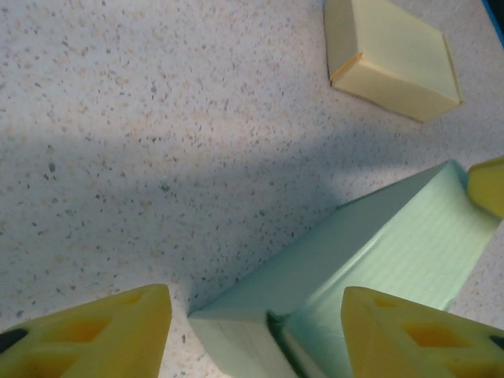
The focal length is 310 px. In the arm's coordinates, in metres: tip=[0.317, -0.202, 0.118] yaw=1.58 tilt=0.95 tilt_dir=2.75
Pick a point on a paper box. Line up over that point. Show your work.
Paper box: pixel (389, 58)
Where the gripper would land: (172, 303)
Offset right in the image ≈ 0.174 m
Offset up in the image ≈ 0.222 m
Image right, in the arm's axes = (cos(yaw), sin(yaw)) = (cos(1.58), sin(1.58)) = (-0.009, 1.000)
Image up, in the arm's axes = (-sin(yaw), cos(yaw)) = (-1.000, -0.009)
Move = offset right · image right + offset up · image up = 0.174 · (-0.009, 1.000) + 0.222 · (-1.000, -0.009) = (-0.224, 0.172) m
Goal = tip + move = (0.317, -0.202) + (-0.224, 0.172) = (0.093, -0.030) m
Length of the move = √((-0.224)² + 0.172²) = 0.282 m
Already lined up (within 0.02 m)? 0.282 ≥ 0.02, so no
